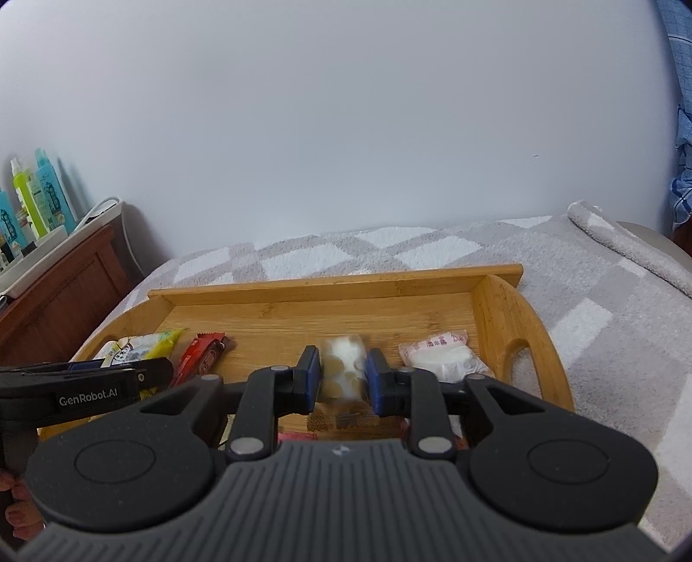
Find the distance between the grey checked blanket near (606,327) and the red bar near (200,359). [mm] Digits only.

304

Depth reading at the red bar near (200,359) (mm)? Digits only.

217

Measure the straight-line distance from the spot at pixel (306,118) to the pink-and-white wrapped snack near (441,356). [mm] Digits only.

355

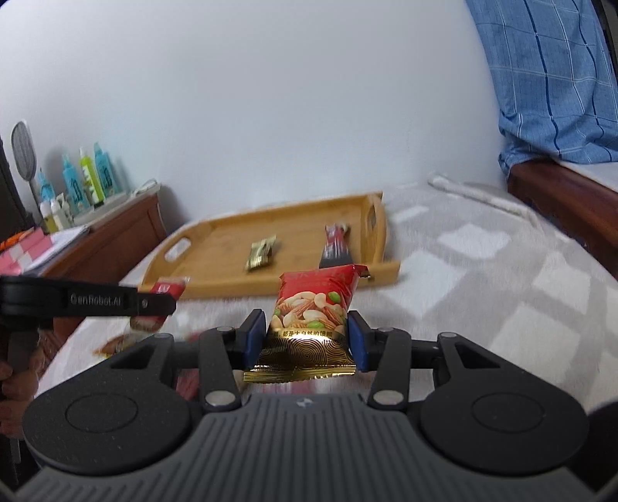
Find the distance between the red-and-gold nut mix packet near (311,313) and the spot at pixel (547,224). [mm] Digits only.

454

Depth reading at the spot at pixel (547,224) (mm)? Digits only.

349

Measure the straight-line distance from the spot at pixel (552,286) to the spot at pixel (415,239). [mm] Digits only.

198

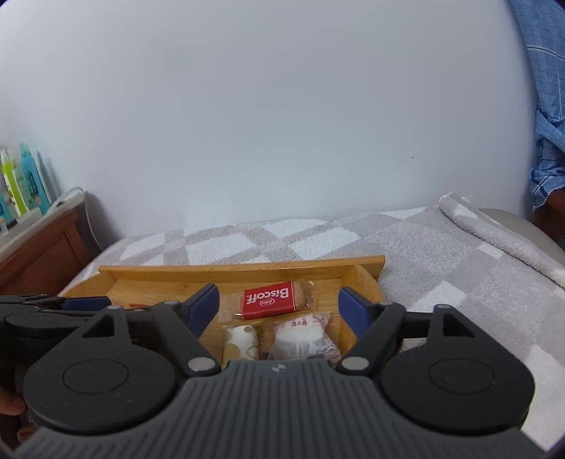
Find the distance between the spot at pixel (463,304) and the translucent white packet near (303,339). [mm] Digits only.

149

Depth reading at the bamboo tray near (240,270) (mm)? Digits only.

261

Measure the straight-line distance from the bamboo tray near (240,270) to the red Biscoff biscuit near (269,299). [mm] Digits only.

52

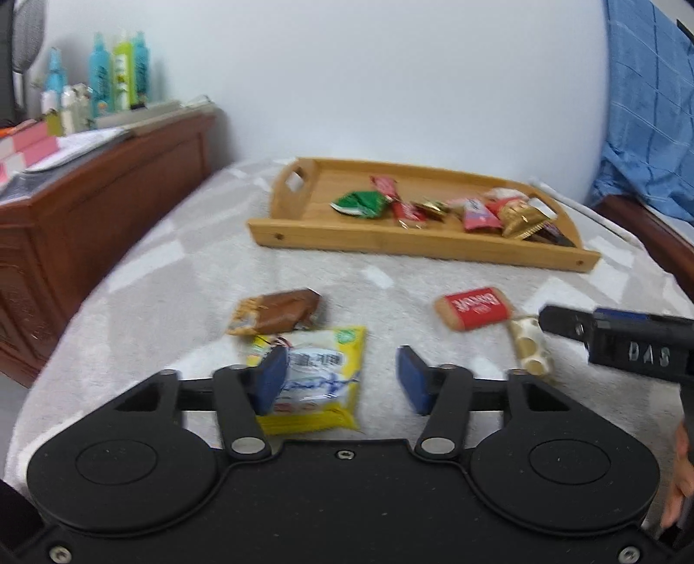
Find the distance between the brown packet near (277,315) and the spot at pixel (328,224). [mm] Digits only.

116

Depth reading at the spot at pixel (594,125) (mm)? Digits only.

581

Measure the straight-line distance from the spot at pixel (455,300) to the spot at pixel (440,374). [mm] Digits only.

152

